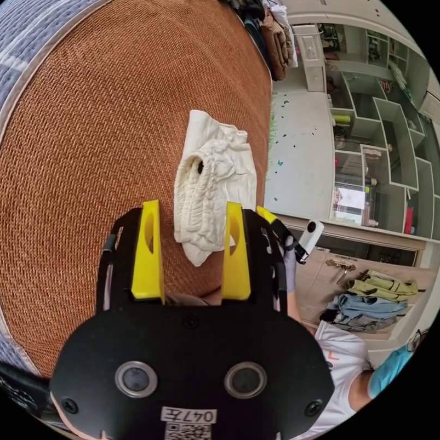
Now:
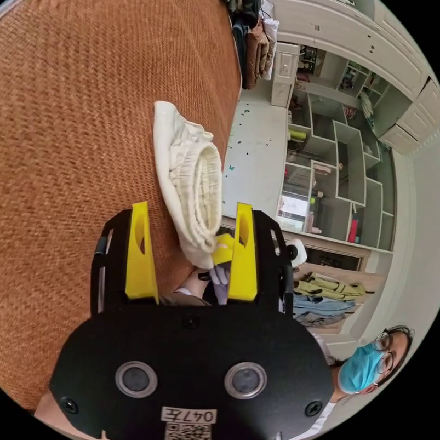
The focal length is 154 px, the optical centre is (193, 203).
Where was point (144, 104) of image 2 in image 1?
[178, 118]
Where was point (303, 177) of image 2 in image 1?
[356, 165]
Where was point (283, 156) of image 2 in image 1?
[330, 145]
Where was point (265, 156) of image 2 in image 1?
[313, 147]
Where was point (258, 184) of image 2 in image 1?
[309, 177]
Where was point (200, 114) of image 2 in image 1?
[232, 115]
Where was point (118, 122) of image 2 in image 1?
[159, 136]
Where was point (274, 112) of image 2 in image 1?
[313, 98]
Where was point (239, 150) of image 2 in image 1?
[286, 144]
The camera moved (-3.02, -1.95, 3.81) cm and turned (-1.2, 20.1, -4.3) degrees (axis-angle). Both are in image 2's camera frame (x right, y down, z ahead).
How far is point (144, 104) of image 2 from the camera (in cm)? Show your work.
In image 1: (178, 118)
Lens distortion: too large to triangulate
Depth by eye ~ 19.6 cm
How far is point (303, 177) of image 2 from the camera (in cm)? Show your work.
In image 1: (356, 165)
Lens distortion: too large to triangulate
Depth by eye ~ 203.8 cm
